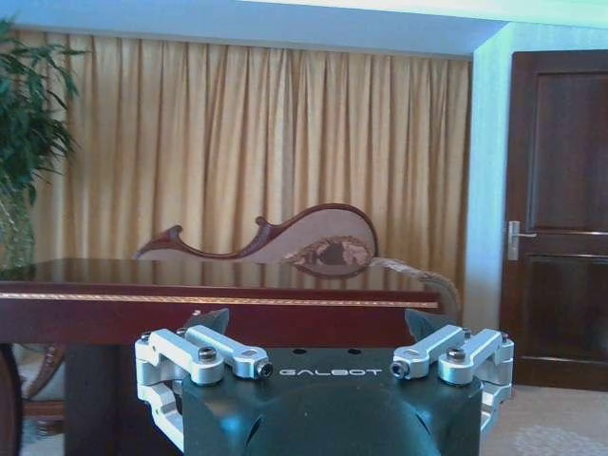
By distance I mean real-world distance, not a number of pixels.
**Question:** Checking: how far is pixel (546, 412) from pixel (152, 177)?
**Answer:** I get 3.04m.

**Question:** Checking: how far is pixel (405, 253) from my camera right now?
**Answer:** Somewhere near 3.21m.

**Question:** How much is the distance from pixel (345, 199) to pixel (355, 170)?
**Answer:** roughly 0.26m

